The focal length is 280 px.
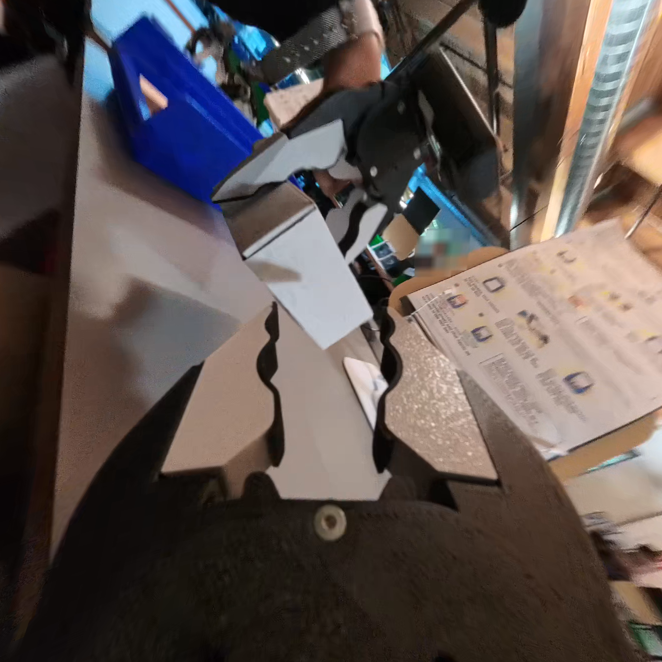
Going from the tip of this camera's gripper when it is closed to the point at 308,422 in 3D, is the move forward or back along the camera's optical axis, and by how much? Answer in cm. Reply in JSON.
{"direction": "forward", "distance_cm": 16.8}

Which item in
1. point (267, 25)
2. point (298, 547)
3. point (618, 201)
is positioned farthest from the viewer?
point (618, 201)

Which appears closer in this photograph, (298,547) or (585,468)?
(298,547)

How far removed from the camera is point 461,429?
71 mm

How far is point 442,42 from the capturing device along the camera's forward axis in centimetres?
443.6

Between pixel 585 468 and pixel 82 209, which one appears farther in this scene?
pixel 585 468

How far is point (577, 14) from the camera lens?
2.010 metres

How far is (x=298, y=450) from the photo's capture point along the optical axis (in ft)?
0.918

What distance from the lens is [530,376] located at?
0.382m

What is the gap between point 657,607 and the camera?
2.706 meters

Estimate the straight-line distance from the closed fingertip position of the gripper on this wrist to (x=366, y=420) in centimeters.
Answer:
33.7

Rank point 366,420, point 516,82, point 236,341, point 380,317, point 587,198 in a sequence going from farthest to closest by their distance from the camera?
1. point 587,198
2. point 516,82
3. point 380,317
4. point 366,420
5. point 236,341

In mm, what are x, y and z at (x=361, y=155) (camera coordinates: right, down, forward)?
(23, -131, 208)

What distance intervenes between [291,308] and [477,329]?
1.089 feet

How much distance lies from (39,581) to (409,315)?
1.416ft

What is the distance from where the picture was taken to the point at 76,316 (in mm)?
183

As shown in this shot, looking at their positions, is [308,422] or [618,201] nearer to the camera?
[308,422]

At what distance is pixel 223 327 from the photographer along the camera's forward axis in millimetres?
294

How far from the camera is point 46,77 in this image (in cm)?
47.8

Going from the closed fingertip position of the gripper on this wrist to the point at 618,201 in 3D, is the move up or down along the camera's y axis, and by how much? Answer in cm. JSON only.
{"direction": "up", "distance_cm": 166.1}

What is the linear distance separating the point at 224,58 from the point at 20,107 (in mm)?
684

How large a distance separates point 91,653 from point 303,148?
0.226 m

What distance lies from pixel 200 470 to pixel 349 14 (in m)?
0.292

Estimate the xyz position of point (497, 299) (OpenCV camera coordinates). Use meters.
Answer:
(0.261, -0.049, 0.437)

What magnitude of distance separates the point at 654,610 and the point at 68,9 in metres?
5.342

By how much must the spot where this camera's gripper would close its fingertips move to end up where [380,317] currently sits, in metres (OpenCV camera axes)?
(0.330, -0.079, 1.699)

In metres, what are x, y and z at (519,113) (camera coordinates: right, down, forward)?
(1.716, -1.977, 2.525)
